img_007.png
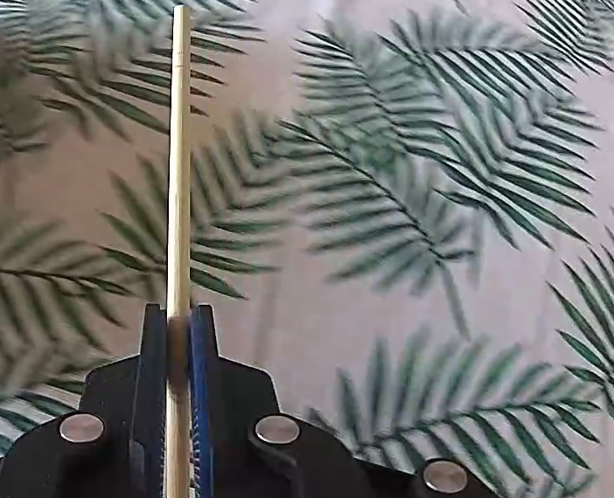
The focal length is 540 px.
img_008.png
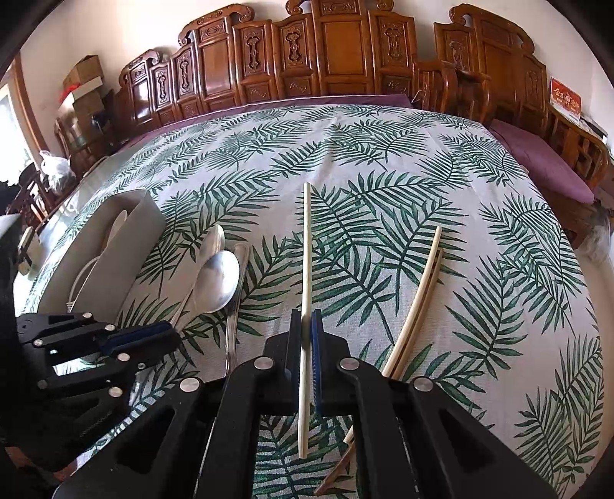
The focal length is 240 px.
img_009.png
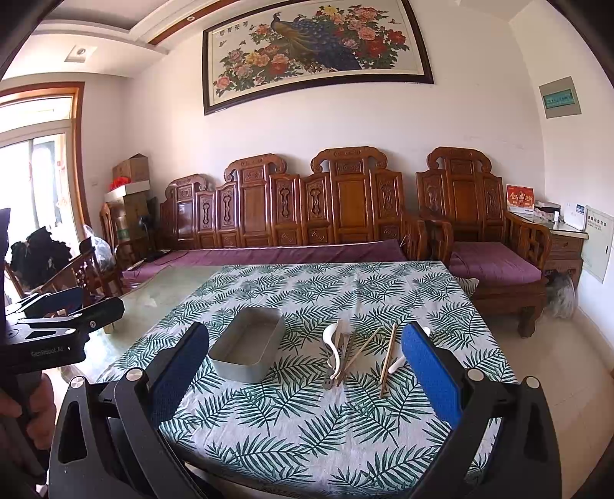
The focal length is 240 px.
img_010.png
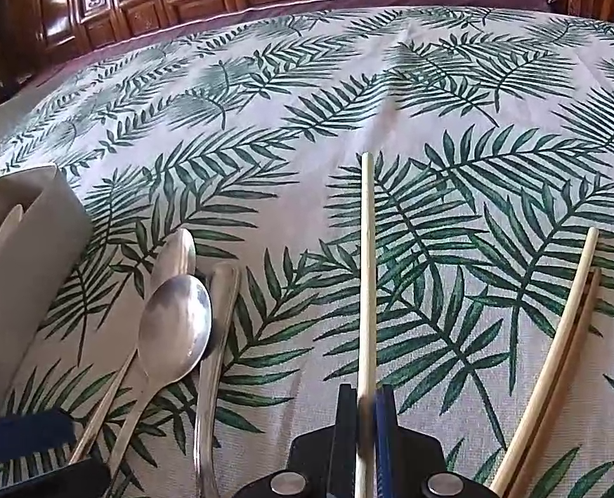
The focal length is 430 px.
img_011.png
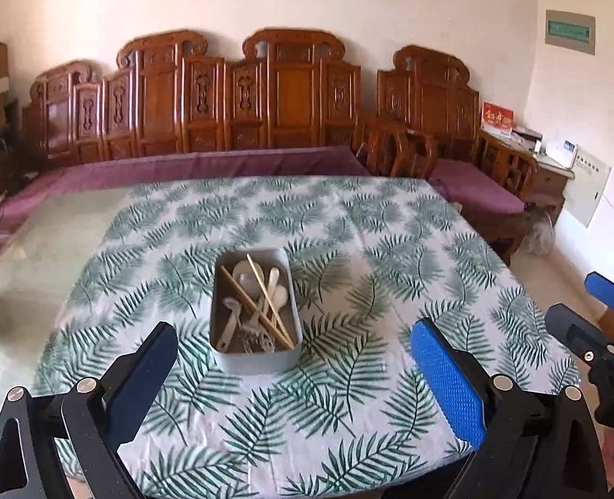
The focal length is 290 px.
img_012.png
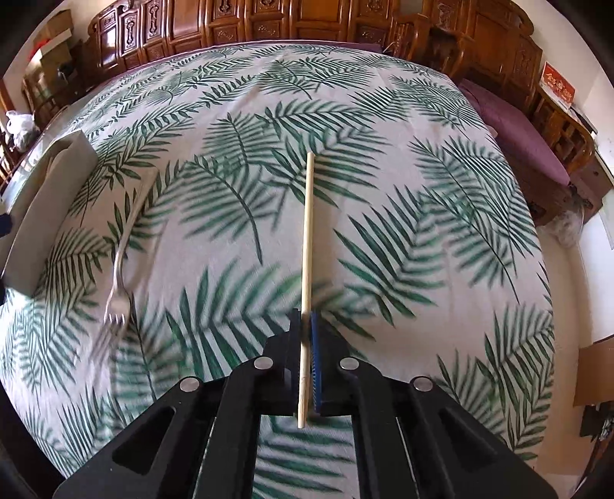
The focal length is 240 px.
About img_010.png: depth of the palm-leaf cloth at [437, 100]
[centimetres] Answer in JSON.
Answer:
{"value_cm": 30}
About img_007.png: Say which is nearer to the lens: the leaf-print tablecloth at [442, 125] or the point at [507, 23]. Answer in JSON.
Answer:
{"value": "leaf-print tablecloth at [442, 125]"}
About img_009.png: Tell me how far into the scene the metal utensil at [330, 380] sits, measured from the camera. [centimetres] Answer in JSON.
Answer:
{"value_cm": 41}
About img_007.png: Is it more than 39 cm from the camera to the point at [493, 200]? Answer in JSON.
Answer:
{"value": false}
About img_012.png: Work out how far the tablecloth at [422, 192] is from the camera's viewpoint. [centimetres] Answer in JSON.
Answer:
{"value_cm": 17}
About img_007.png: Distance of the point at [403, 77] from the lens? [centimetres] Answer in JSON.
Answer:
{"value_cm": 28}
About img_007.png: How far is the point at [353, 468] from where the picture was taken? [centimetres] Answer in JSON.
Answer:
{"value_cm": 8}
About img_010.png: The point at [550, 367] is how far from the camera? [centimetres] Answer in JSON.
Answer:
{"value_cm": 14}
